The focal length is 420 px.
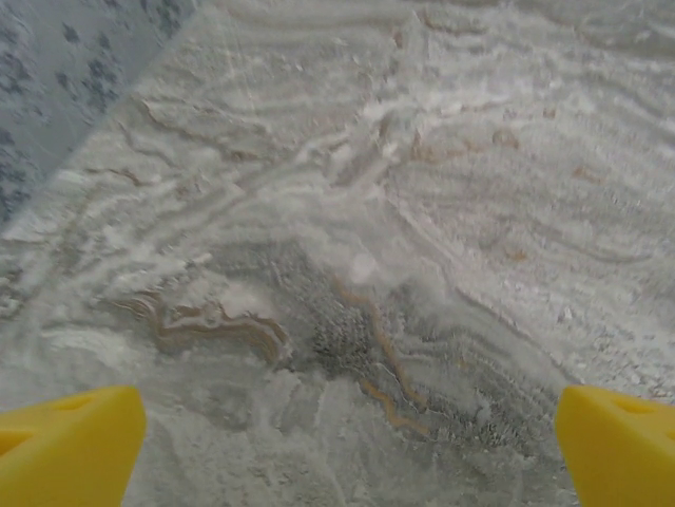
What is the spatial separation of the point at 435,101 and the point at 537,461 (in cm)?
18.9

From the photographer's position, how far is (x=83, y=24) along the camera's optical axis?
0.30 m

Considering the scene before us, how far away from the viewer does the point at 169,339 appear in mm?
167

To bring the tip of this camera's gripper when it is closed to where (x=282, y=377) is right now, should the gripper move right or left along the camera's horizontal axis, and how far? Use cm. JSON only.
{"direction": "left", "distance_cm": 2.4}

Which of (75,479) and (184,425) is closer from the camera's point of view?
(75,479)

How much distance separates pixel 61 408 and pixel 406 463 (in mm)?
102

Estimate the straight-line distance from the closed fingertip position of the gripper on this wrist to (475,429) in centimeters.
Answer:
6.9

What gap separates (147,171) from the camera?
224 millimetres

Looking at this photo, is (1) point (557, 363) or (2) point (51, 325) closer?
(1) point (557, 363)

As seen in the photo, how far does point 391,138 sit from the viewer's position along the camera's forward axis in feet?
0.74

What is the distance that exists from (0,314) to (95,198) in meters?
0.07

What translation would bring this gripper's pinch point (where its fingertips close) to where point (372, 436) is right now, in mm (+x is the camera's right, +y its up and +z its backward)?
(9, -27, -48)

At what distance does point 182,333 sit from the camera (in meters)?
0.17

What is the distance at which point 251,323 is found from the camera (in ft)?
0.55

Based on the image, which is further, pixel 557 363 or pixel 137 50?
pixel 137 50

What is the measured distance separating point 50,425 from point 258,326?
98 millimetres

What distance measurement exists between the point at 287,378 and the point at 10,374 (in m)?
0.11

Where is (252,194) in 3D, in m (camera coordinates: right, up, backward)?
(-0.045, 0.030, -0.209)

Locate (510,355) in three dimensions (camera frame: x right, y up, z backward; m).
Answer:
(0.063, -0.038, -0.153)

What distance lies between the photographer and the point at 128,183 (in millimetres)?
220

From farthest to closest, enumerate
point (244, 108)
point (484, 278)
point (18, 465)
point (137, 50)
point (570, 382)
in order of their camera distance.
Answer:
1. point (137, 50)
2. point (244, 108)
3. point (484, 278)
4. point (570, 382)
5. point (18, 465)

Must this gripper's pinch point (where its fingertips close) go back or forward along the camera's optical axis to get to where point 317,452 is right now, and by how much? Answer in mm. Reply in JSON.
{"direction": "forward", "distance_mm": 47}

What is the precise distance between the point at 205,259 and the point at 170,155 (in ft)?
0.26

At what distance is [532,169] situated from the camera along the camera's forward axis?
0.20m

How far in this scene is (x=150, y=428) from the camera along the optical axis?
148 mm

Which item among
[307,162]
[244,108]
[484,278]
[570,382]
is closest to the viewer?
[570,382]

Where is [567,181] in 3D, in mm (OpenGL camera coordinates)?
(109, 35, -199)
